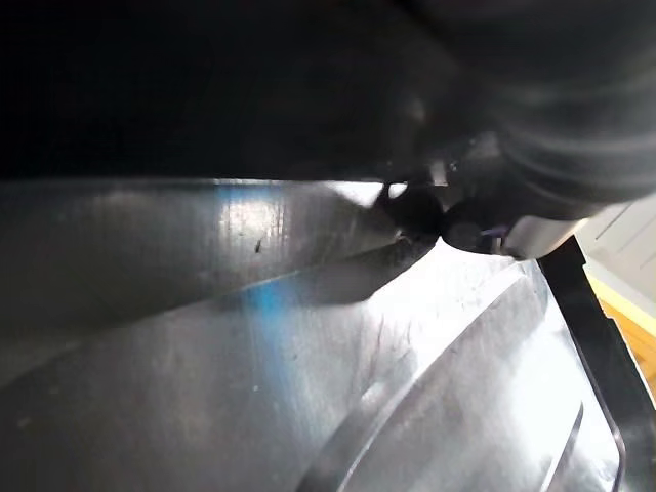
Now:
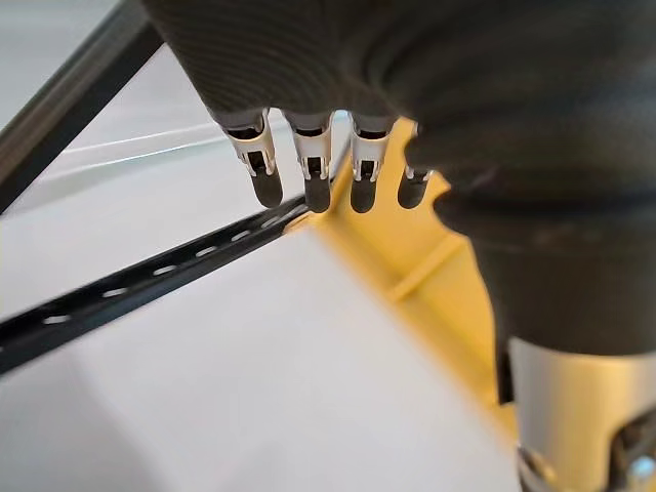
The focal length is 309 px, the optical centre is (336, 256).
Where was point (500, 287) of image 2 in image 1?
on the gripper
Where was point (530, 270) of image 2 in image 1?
on the gripper
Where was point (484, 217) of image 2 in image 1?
on the gripper
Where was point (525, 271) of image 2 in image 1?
on the gripper
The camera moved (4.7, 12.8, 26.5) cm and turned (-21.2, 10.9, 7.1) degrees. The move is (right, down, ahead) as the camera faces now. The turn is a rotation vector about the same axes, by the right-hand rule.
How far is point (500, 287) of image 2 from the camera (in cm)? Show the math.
Same point in image 1: it moves with the camera, so can't triangulate
Depth ≈ 6.7 cm
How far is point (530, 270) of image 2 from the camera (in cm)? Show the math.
Same point in image 1: it moves with the camera, so can't triangulate
Depth ≈ 6.0 cm
